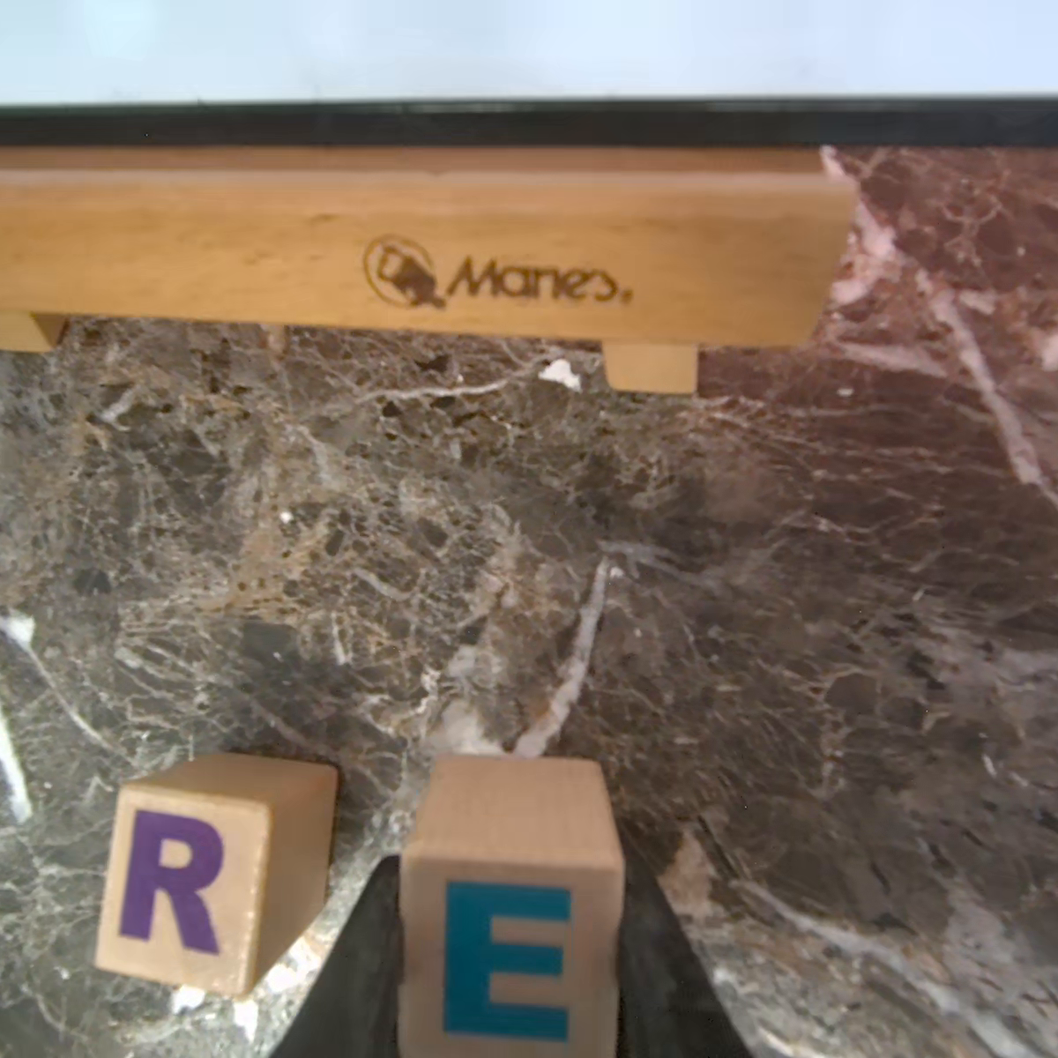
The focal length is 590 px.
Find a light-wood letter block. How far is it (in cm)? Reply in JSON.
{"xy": [510, 857], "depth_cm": 7.7}
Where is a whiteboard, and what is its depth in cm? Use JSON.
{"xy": [58, 60], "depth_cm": 8.8}
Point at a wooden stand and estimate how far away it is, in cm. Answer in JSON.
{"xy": [663, 248], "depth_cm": 7.5}
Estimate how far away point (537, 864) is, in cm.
7.7
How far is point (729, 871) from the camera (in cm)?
11.7
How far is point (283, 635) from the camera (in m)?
0.135
